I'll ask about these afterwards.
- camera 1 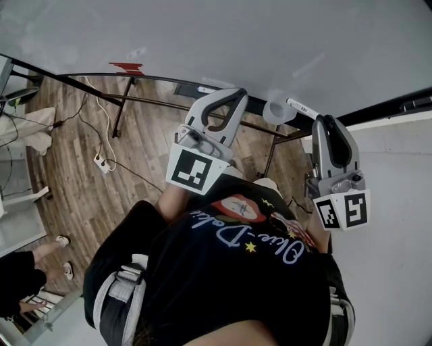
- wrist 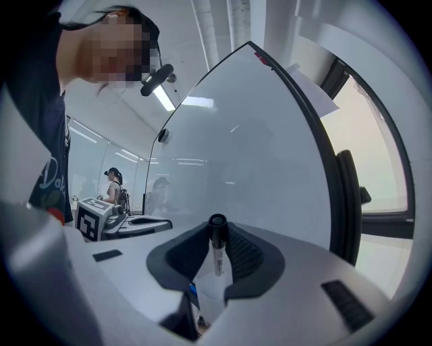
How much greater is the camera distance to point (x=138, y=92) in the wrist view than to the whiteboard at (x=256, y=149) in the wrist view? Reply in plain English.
Point (x=138, y=92) in the wrist view is farther by 154.1cm.
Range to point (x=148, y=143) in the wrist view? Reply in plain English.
Somewhere near 299.7cm.
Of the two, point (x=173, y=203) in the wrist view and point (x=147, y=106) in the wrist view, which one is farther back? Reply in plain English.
It's point (x=147, y=106) in the wrist view.
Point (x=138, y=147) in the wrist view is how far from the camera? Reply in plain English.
262.0cm or so.
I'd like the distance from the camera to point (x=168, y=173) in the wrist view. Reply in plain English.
Somewhere near 46.8cm.
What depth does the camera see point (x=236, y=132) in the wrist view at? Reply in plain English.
Maybe 21.2cm.
